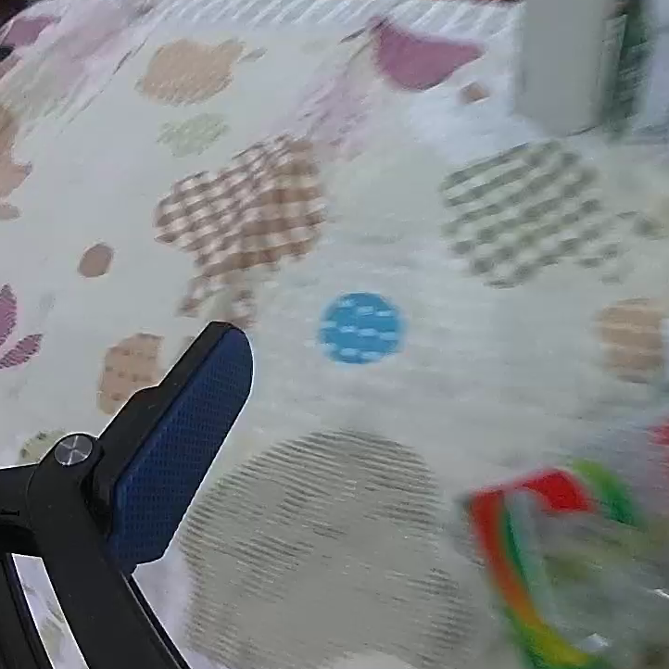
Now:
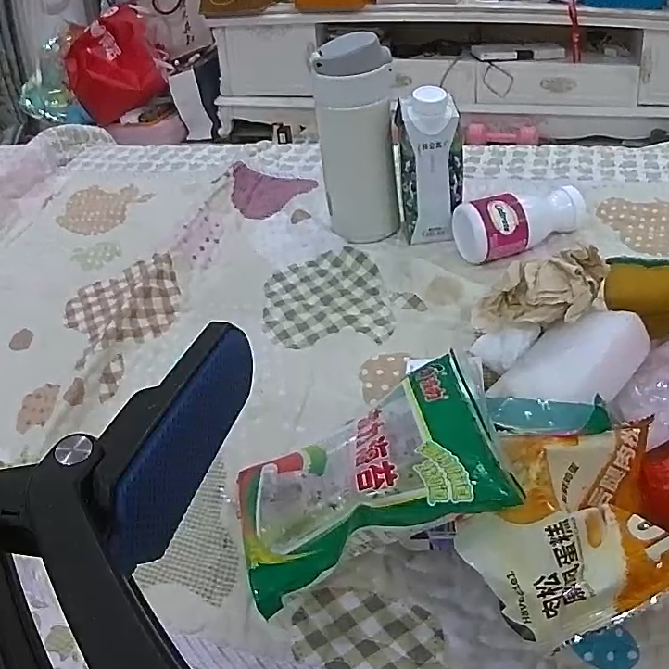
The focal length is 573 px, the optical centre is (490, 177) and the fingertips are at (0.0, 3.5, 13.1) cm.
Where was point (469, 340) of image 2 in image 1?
out of view
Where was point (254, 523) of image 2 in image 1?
[526, 589]
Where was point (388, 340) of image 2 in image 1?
[626, 280]
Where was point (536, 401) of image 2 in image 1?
out of view
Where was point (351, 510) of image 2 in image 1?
out of view
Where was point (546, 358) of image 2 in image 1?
out of view
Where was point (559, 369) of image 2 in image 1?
out of view
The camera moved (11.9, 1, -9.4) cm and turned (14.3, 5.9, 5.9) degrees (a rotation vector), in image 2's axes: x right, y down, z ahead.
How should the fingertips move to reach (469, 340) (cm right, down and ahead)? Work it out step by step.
Match in image 1: out of view, so can't triangulate
Estimated depth: about 37.4 cm
Right of the camera: about -1.5 cm
Down from the camera: about 10.9 cm
Offset = (right, down, depth) - fingertips = (-1.5, 10.9, 37.4) - (0.0, 3.5, 13.1) = (-1.5, 7.4, 24.3) cm
Between the fingers? no
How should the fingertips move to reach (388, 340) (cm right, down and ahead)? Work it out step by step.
Match in image 1: (626, 280)
Lens distortion: small
Without the rotation = (626, 280) rotated by (-14.3, -5.9, -5.9) degrees = (591, 421)
Disparity in x = 591 - 388 = 203 px
Pixels from centre = 591 - 490 = 101 px
Depth = (focal length * move right - pixels from centre * move ahead) / disparity = (573 * 11.9 - 101 * (-9.4)) / 203 = (6818.7 - (-949.4)) / 203 = 7768.1 / 203 = 38.3 cm
Right of the camera: about -7.1 cm
Down from the camera: about 11.3 cm
Offset = (right, down, depth) - fingertips = (-7.1, 11.3, 38.3) - (0.0, 3.5, 13.1) = (-7.1, 7.8, 25.2) cm
Between the fingers? no
